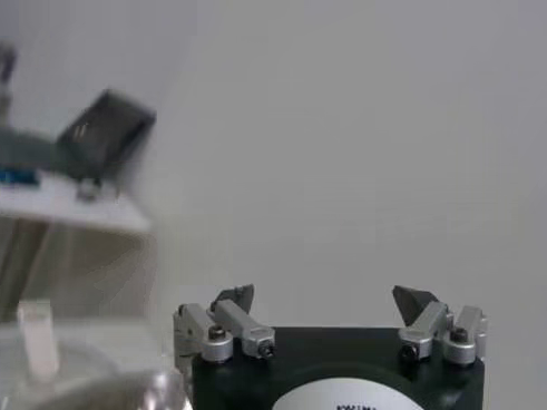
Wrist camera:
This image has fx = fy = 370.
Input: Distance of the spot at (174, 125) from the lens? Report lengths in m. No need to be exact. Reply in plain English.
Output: The camera sees the spot at (174, 125) at a depth of 0.95 m.
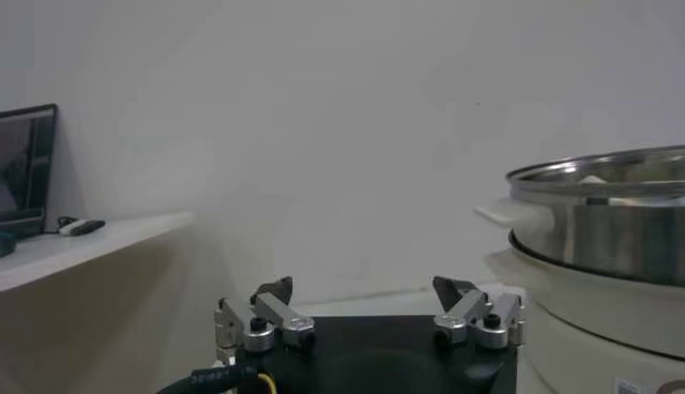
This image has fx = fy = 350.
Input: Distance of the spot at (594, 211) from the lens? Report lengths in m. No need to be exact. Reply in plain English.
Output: The camera sees the spot at (594, 211) at a depth of 0.26 m.
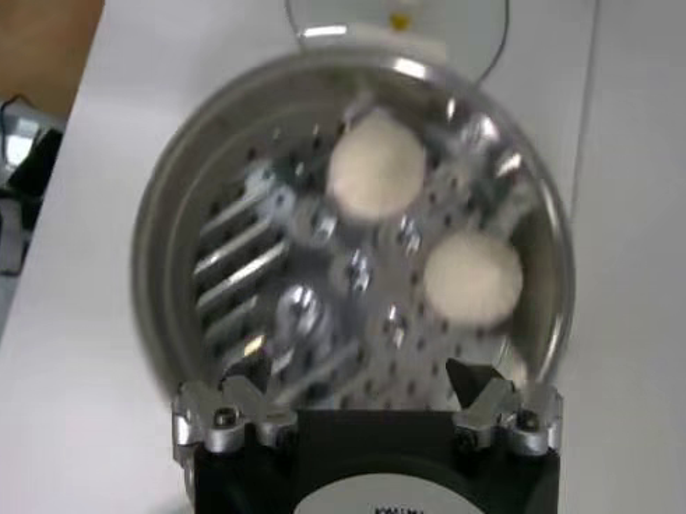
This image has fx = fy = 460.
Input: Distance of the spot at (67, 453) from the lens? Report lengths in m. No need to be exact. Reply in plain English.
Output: The camera sees the spot at (67, 453) at a depth of 0.45 m.
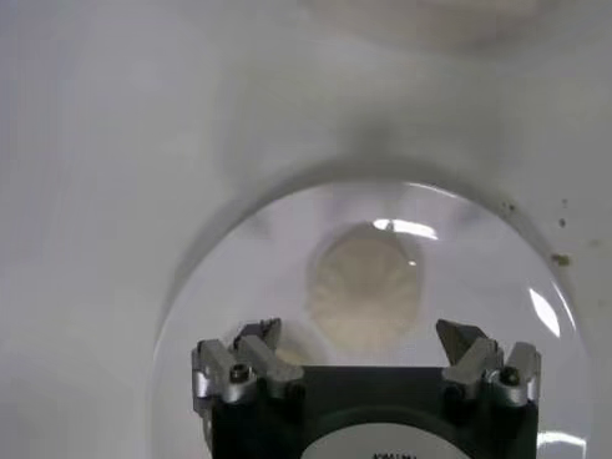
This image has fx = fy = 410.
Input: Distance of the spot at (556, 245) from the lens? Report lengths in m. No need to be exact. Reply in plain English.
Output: The camera sees the spot at (556, 245) at a depth of 0.31 m.
